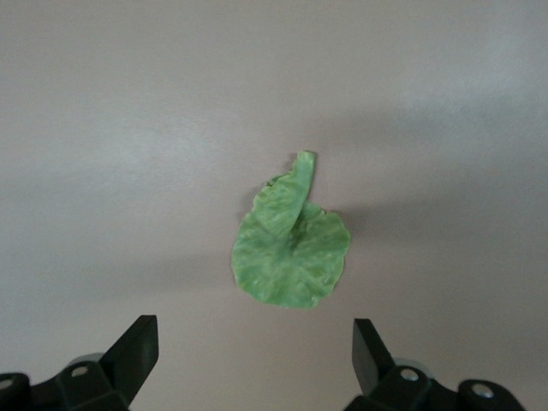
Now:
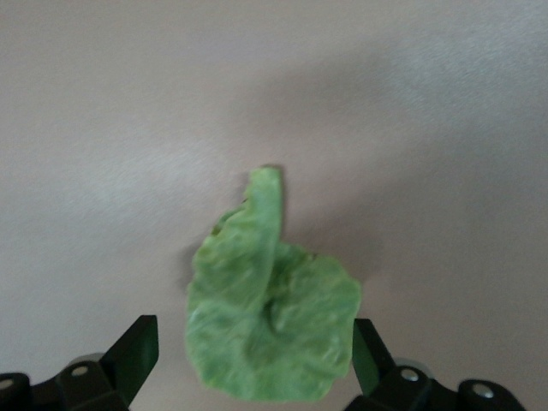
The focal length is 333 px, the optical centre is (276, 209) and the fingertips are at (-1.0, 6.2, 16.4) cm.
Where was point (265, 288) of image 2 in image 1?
[291, 227]
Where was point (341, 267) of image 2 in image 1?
[341, 220]
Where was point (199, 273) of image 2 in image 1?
[255, 208]
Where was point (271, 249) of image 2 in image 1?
[301, 202]
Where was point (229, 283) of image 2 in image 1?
[271, 217]
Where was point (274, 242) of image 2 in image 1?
[303, 199]
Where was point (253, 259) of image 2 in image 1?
[289, 205]
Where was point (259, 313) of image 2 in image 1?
[284, 242]
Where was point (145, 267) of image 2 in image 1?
[218, 201]
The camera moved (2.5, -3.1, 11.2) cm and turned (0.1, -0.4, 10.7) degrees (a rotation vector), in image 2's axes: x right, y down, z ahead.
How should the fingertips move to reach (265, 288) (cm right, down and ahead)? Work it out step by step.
In image 1: (291, 227)
Lens distortion: small
Without the rotation = (291, 227) rotated by (-0.1, 0.4, -10.7) degrees = (296, 224)
Parallax in y = 224 - 288 = -64 px
Pixels from centre = 224 - 209 = 15 px
Depth = (focal length · move down - pixels from centre · move ahead) / parallax = (333 · (-3.1) - 15 · 11.2) / (-64) = (-1032.3 - 168) / (-64) = -1200.3 / (-64) = 18.8 cm
Right of the camera = (x - centre x) · depth / focal length = (265 - 276) · 18.8 / 333 = -0.6 cm
Down from the camera = (y - centre y) · depth / focal length = (288 - 209) · 18.8 / 333 = 4.5 cm
From the fingertips = (right, down, depth) - fingertips = (-0.6, 4.5, 18.8) - (-1.0, 6.2, 16.4) = (0.4, -1.7, 2.4) cm
If I closed now, would that point be between the fingertips? no
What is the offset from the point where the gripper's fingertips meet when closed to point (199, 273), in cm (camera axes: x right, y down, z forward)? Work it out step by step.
In image 1: (255, 208)
Lens distortion: small
Without the rotation = (255, 208) rotated by (-0.1, 0.4, -10.7) degrees = (258, 212)
Parallax in y = 212 - 273 = -61 px
Pixels from centre = 212 - 209 = 3 px
Depth = (focal length · move down - pixels from centre · move ahead) / parallax = (333 · (-3.1) - 3 · 11.2) / (-61) = (-1032.3 - 33.6) / (-61) = -1065.9 / (-61) = 17.5 cm
Right of the camera = (x - centre x) · depth / focal length = (199 - 276) · 17.5 / 333 = -4.0 cm
Down from the camera = (y - centre y) · depth / focal length = (273 - 209) · 17.5 / 333 = 3.4 cm
From the fingertips = (right, down, depth) - fingertips = (-4.0, 3.4, 17.5) - (-1.0, 6.2, 16.4) = (-3.0, -2.8, 1.1) cm
If I closed now, would that point be between the fingertips? no
